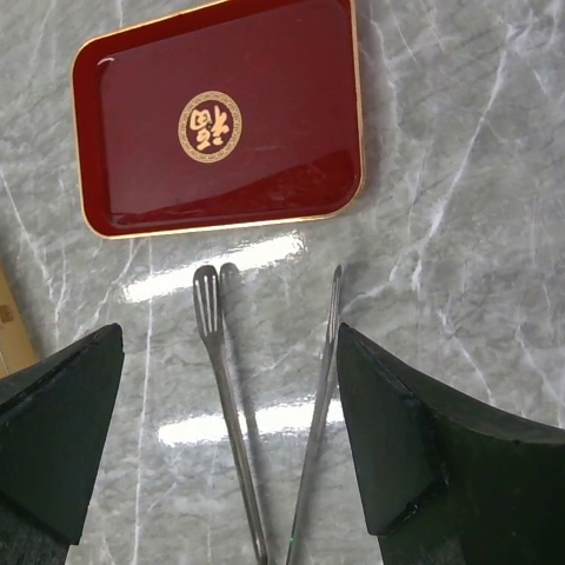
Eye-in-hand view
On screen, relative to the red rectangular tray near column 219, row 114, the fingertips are lower.
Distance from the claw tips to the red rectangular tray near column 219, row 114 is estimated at 0.26 m.
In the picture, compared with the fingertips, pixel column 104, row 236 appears higher.
